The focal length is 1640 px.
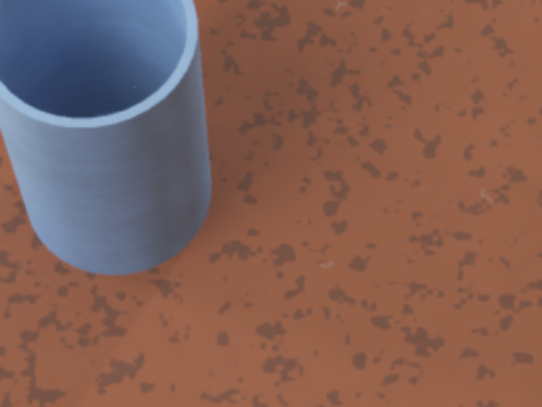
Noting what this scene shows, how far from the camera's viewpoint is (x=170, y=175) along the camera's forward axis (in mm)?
524

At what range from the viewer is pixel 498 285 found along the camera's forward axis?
0.571 meters

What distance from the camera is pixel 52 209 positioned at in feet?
1.760

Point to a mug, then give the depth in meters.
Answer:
[96,63], 0.566 meters

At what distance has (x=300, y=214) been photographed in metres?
0.583

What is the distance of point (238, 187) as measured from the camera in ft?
1.928

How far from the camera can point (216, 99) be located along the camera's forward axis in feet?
1.980

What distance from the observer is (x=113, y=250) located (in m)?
0.555

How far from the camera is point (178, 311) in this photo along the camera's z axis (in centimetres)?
56.7
